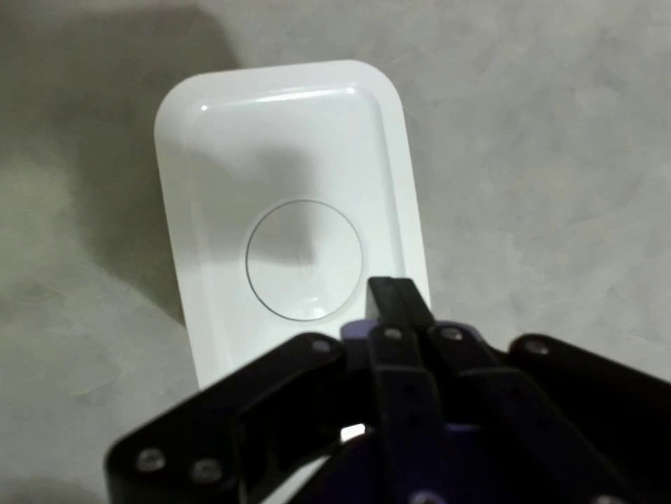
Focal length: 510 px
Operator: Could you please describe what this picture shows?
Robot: A dark mechanical gripper is positioned over a white, rounded rectangular object with a circular outline on its face, resting on a mottled grey surface.
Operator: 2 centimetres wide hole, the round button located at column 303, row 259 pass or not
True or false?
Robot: False
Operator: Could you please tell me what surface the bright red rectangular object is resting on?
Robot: It's white, not red, on a mottled grey surface.
